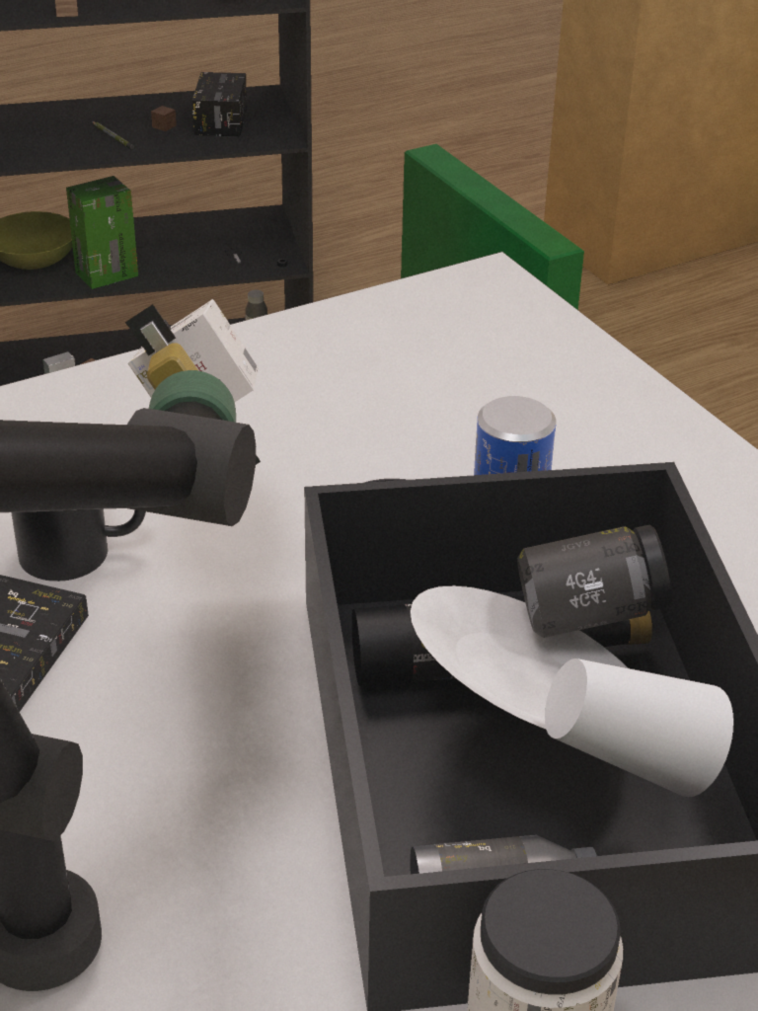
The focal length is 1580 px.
Q1. Tell me how long the cup seen at (x=643, y=723) is, end to end.
A1. 120 millimeters.

Q2. Determine whether the cup seen at (x=643, y=723) is narrower than 100 millimeters. True or false?
A2. True.

Q3. Looking at this photo, what's the depth of the jar seen at (x=546, y=946)?
A3. 875 millimeters.

Q4. Depth of the cup seen at (x=643, y=723) from the viewer?
A4. 1004 millimeters.

Q5. Judging from the image, how far is the cup seen at (x=643, y=723) from the jar seen at (x=546, y=946)?
A5. 183 millimeters.

